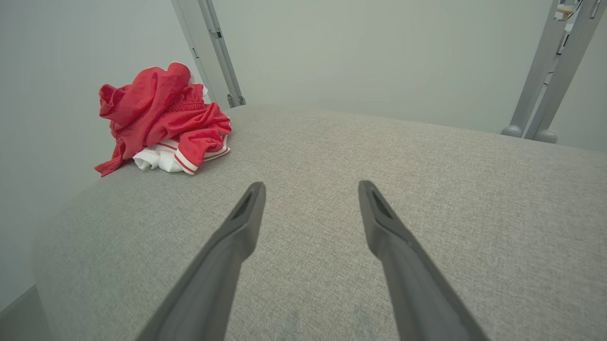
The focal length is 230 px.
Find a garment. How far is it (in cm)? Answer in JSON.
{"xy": [161, 119], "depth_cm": 35.9}
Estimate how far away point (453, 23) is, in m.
0.498
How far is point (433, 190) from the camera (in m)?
0.238
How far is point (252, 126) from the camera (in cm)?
44.5
